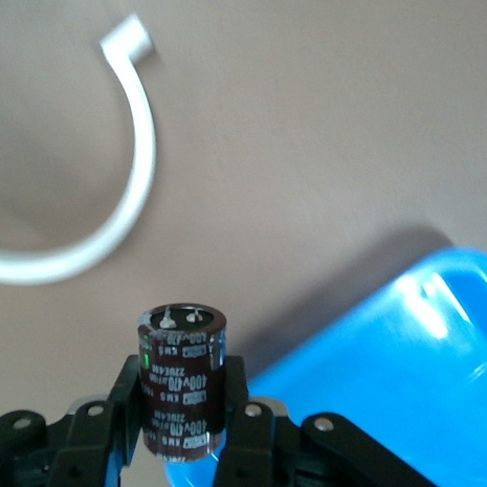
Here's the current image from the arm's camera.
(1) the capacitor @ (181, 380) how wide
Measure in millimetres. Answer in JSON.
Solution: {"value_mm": 29}
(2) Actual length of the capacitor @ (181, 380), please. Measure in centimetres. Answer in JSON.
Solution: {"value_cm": 5.4}
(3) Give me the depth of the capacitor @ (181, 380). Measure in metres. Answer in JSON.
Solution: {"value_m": 0.133}
